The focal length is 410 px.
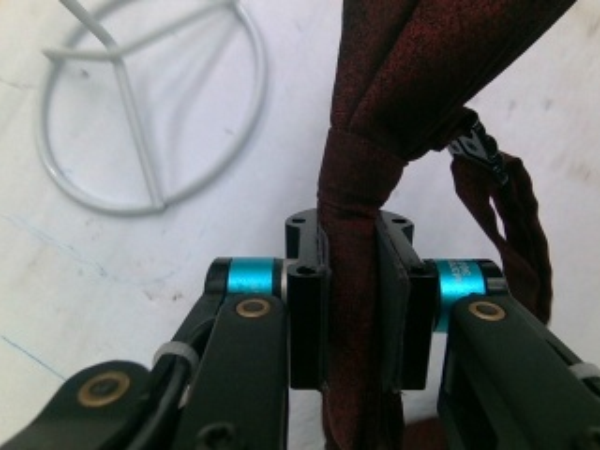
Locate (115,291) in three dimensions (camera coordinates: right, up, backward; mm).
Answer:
(-91, -33, -201)

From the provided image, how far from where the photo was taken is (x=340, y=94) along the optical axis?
0.08m

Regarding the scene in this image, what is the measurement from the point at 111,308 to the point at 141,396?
0.16 m

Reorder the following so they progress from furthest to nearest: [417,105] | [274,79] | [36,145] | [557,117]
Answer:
[36,145] > [274,79] > [557,117] > [417,105]

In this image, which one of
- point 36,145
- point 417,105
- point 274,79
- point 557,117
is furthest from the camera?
point 36,145

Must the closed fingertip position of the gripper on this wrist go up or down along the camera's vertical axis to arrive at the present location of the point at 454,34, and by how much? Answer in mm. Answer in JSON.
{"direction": "up", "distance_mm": 42}

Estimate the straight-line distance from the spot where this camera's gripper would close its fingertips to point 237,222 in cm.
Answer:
9.1

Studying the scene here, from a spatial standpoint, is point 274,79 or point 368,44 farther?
point 274,79

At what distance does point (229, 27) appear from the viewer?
218 millimetres

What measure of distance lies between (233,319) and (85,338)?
0.17m

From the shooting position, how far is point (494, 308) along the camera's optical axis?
73mm

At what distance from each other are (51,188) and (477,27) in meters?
0.23

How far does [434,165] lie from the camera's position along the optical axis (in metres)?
0.18

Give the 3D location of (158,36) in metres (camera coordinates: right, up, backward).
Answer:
(-0.079, 0.105, -0.227)

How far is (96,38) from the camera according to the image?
0.24 metres

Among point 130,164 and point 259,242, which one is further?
point 130,164

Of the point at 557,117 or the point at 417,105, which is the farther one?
the point at 557,117

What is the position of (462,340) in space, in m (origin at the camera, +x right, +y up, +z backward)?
(0.027, -0.019, -0.068)

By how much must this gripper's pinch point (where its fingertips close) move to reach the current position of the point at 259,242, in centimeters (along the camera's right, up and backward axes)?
(-3.0, -0.1, -7.6)

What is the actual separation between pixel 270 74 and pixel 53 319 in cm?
16.6

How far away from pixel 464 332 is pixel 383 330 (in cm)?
2.1

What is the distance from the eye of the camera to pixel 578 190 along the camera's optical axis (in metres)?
0.16

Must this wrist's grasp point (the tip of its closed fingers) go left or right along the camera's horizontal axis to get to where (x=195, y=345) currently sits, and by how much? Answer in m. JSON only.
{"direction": "left", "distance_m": 0.029}

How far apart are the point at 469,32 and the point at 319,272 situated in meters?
0.05

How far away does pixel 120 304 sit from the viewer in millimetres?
198

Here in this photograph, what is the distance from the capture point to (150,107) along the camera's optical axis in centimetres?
21.9

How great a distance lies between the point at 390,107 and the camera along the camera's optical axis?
0.257 ft
